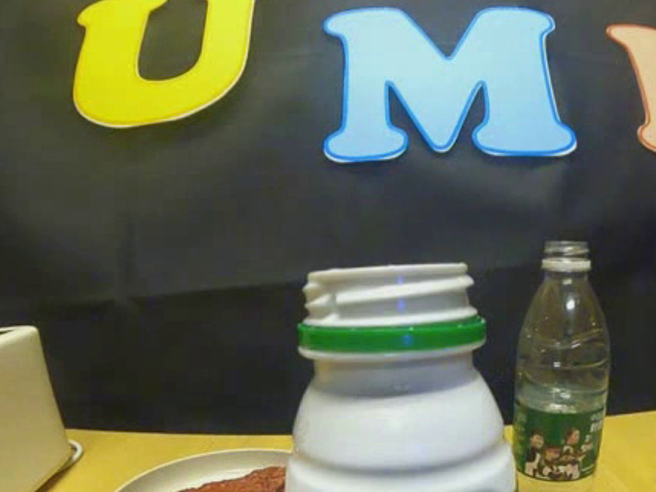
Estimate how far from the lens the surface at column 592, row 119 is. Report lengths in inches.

The surface at column 592, row 119 sits about 25.8in away.

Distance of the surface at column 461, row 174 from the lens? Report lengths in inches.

Somewhere near 25.7in.

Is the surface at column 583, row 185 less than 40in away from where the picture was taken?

Yep.

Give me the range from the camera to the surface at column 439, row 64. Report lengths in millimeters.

That's 674mm.

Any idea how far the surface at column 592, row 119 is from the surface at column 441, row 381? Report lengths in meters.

That's roughly 0.720m.

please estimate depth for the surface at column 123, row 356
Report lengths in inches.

Around 24.8in.

